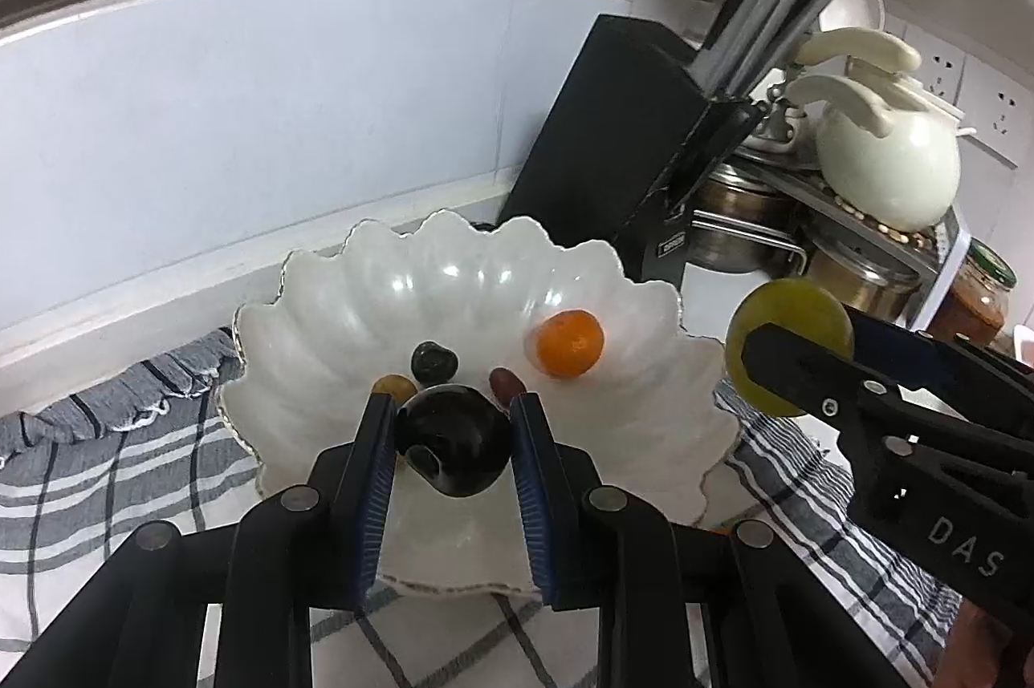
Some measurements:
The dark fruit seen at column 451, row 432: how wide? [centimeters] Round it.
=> Around 3 cm
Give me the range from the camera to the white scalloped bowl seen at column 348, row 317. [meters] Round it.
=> Around 0.33 m
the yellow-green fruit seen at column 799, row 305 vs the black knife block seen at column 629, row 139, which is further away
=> The black knife block
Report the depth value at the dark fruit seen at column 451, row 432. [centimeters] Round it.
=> Around 11 cm
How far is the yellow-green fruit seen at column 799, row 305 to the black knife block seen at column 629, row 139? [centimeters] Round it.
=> Around 22 cm
